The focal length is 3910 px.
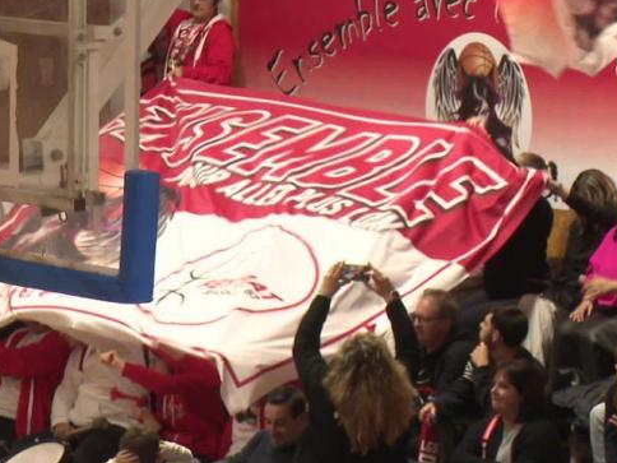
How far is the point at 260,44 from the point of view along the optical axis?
916 inches

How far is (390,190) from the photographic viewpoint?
19.0 metres

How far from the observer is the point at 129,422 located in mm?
18604

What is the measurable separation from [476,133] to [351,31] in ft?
10.1

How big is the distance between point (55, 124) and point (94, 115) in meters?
0.19

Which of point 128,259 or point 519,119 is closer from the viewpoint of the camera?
point 128,259

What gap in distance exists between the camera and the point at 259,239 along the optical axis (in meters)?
18.9

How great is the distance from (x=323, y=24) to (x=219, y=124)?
2.22m

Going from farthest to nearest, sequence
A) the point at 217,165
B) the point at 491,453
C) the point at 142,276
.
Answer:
the point at 217,165, the point at 491,453, the point at 142,276

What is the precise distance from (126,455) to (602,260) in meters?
2.59

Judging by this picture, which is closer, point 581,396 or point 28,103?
point 28,103

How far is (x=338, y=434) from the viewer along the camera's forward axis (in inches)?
605

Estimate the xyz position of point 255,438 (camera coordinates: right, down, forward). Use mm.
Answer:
(-234, 912, 17265)

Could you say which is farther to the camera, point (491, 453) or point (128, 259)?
point (491, 453)

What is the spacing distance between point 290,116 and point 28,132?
24.1ft

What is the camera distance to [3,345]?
19.2 m

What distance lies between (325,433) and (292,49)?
25.3 ft

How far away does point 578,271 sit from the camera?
1898cm

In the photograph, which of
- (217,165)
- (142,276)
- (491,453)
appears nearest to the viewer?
(142,276)

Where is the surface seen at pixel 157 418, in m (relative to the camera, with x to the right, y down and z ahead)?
(-0.72, 0.89, 18.51)

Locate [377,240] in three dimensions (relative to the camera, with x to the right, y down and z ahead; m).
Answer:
(0.33, 0.04, 18.49)

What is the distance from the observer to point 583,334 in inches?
704

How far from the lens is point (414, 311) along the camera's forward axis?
1758 centimetres
